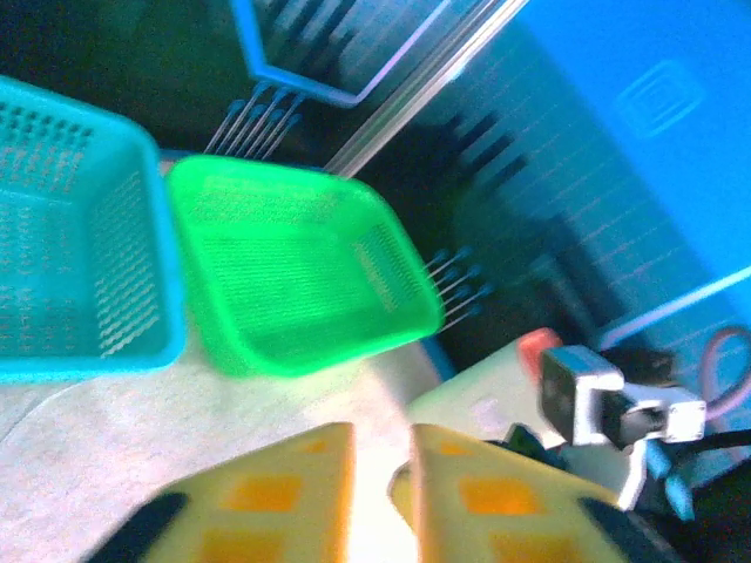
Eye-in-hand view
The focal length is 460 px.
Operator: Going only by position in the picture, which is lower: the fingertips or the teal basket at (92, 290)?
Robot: the fingertips
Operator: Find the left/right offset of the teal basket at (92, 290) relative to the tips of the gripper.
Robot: 27.3 centimeters left
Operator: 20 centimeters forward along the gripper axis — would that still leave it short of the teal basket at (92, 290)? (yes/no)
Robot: yes
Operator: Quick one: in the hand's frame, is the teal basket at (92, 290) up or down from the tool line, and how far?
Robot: 12.8 centimeters down
